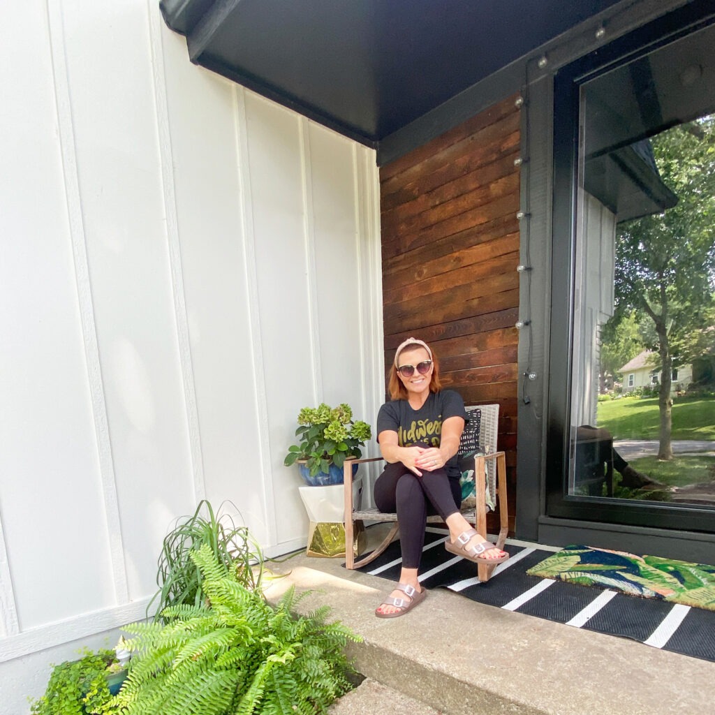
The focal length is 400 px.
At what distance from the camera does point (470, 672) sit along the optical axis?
3.69 ft

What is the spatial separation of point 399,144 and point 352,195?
450 mm

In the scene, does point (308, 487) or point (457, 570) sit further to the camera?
point (308, 487)

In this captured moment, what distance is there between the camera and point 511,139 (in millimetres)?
2088

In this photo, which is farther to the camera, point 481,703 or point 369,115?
point 369,115

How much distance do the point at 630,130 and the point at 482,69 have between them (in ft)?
2.65

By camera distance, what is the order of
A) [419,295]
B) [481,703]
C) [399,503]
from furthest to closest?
[419,295] → [399,503] → [481,703]

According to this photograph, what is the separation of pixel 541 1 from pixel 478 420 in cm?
192

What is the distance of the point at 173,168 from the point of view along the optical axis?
191 centimetres

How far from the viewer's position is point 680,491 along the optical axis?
5.66 feet

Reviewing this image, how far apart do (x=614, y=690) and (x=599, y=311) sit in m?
1.50

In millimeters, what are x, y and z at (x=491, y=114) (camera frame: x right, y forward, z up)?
(724, 2166, 1314)

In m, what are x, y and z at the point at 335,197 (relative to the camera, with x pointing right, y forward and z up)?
(-0.14, 2.58, 1.03)

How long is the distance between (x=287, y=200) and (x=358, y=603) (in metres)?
2.07

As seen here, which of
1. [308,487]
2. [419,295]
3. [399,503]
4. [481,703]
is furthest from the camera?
[419,295]

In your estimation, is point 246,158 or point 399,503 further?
point 246,158

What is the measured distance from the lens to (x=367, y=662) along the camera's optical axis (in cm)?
132

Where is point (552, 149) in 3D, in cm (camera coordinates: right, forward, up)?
(95, 195, 101)

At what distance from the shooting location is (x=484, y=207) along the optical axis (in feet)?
7.25

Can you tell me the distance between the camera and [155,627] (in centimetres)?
127

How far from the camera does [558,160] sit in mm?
1932

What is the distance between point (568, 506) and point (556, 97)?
1.97m

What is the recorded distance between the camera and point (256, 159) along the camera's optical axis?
2.20 m
